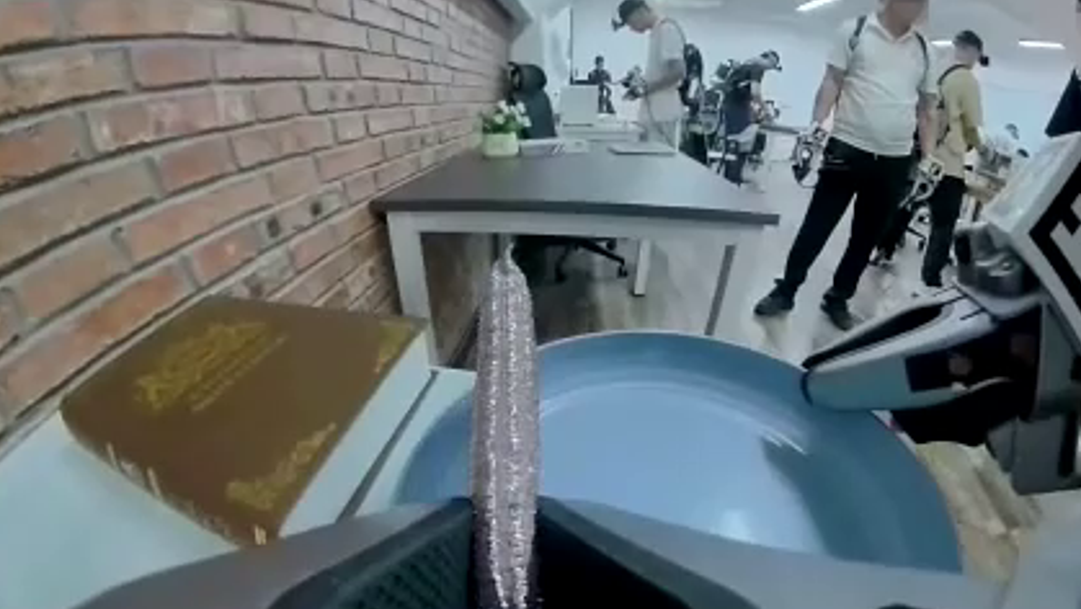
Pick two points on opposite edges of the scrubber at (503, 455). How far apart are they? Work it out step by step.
Actual size ~ 1.9 cm
Edge pixels: (473, 455), (537, 455)
Apparent size = 537 - 473 = 64 px
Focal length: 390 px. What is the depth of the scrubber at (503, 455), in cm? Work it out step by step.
Depth = focal length * actual size / apparent size = 390 * 1.9 / 64 = 11.6 cm
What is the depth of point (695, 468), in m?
0.201
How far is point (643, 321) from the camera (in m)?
1.873
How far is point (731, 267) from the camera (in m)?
0.750
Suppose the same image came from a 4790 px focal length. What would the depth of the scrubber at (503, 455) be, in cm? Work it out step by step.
Depth = focal length * actual size / apparent size = 4790 * 1.9 / 64 = 142.2 cm
